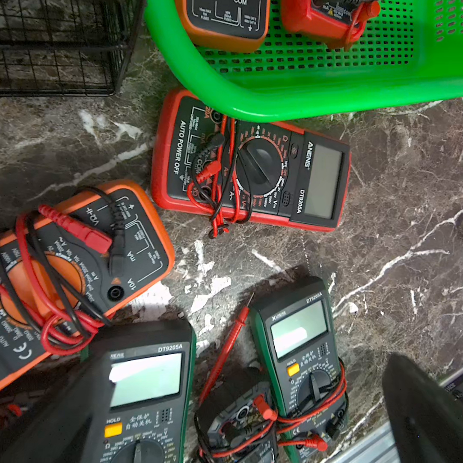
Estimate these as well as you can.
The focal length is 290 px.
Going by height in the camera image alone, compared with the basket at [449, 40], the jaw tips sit lower.
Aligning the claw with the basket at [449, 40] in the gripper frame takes 23.1 centimetres right and 10.0 centimetres up.
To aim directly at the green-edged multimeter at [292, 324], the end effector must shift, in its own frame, down.
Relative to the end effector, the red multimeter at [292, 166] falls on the right.
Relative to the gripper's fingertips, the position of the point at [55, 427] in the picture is lower.
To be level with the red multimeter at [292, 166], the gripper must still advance 18.2 centimetres.
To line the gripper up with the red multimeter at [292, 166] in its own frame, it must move 0.3 centimetres up.
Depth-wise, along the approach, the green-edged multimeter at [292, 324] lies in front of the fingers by 14.1 centimetres.
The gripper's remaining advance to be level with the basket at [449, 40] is 31.0 centimetres.
